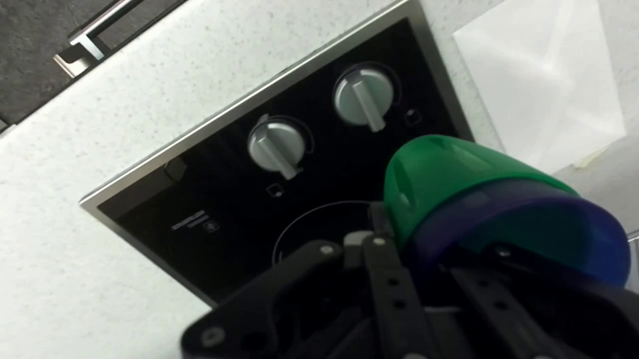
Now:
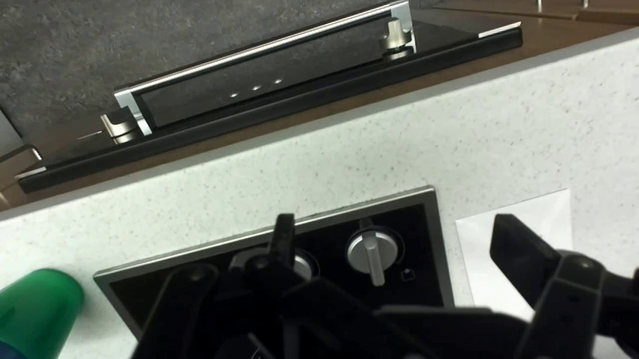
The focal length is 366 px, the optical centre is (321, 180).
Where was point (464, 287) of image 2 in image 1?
[481, 119]
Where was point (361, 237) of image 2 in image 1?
[345, 81]
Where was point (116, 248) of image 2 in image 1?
[89, 166]
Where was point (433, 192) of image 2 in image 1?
[415, 1]
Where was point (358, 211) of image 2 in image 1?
[333, 50]
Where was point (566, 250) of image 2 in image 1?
[597, 38]
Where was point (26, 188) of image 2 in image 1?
hidden
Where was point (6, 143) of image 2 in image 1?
hidden
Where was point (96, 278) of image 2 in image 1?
[82, 205]
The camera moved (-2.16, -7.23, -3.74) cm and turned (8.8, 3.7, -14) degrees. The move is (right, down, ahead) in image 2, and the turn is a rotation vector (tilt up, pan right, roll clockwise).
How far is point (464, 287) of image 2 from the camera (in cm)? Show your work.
Same point in image 1: (481, 119)
Lens distortion: small
With the camera's turn undone = (481, 119) rotated by (-8.8, -3.7, 14) degrees = (456, 212)
Disparity in y = 212 - 287 = -75 px
Pixels from centre = 212 - 180 = 32 px
Depth = (focal length * move down - pixels from centre * move ahead) / disparity = (366 * (-7.23) - 32 * (-3.74)) / (-75) = (-2646.18 - (-119.68)) / (-75) = -2526.5 / (-75) = 33.7 cm
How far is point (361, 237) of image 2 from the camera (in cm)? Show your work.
Same point in image 1: (345, 81)
Lens distortion: small
With the camera's turn undone = (345, 81) rotated by (-8.8, -3.7, 14) degrees = (337, 145)
Disparity in y = 145 - 237 = -92 px
Pixels from centre = 145 - 180 = -35 px
Depth = (focal length * move down - pixels from centre * move ahead) / disparity = (366 * (-7.23) - (-35) * (-3.74)) / (-92) = (-2646.18 - 130.9) / (-92) = -2777.08 / (-92) = 30.2 cm
